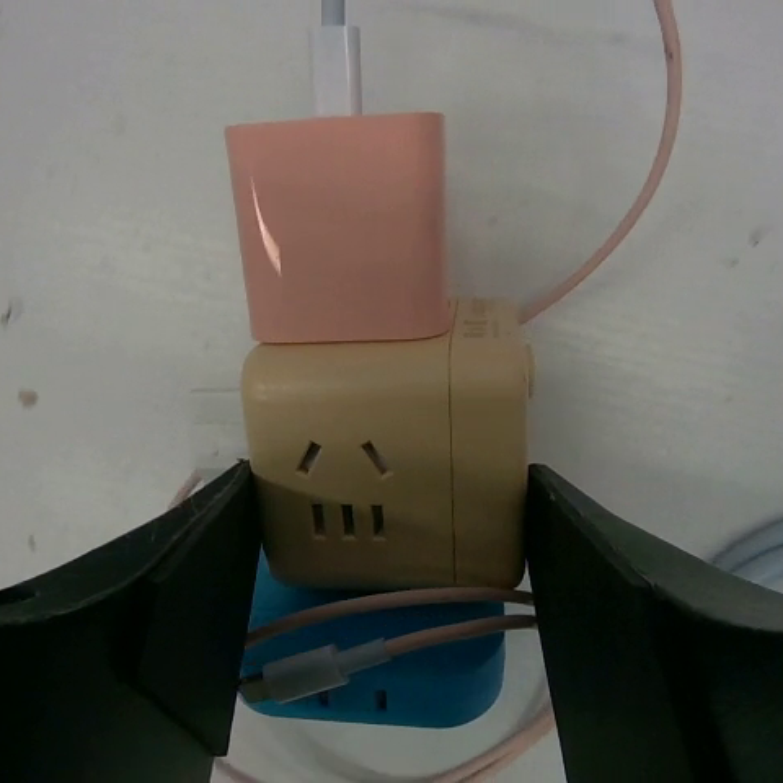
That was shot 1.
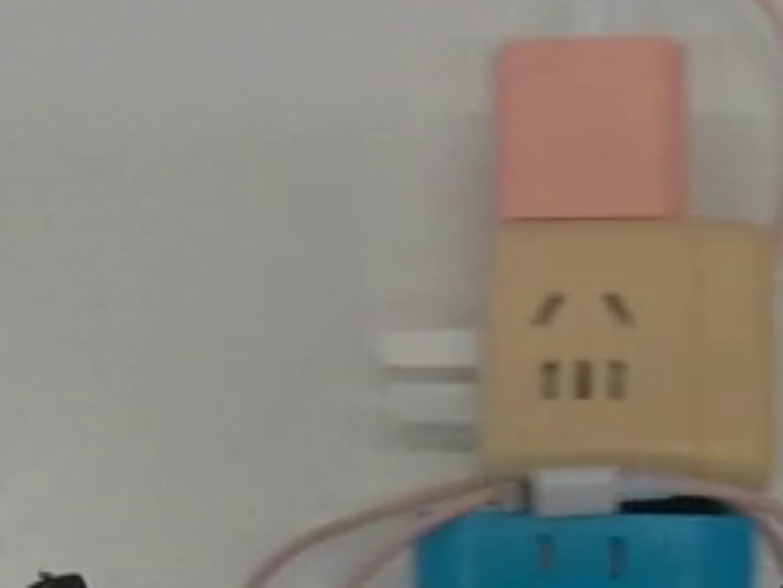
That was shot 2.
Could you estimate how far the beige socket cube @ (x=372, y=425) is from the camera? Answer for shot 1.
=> 4.9 inches
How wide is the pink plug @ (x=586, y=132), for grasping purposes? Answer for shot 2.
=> 1.5 inches
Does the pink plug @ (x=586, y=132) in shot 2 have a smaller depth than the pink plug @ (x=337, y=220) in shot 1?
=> nope
